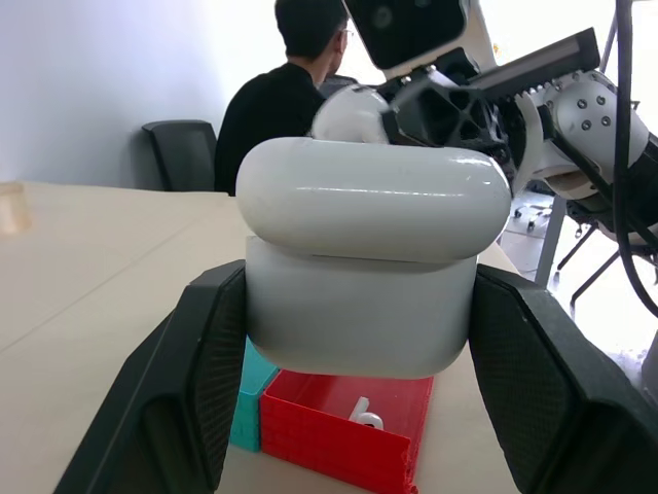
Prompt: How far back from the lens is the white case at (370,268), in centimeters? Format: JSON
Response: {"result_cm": 8.4}

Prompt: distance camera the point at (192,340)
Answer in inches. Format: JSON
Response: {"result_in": 2.6}

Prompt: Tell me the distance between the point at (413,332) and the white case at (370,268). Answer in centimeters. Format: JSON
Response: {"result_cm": 1.7}

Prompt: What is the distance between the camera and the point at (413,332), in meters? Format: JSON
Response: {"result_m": 0.086}

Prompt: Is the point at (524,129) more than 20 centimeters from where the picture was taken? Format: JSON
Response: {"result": false}

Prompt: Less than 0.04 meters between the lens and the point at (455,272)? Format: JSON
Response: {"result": false}

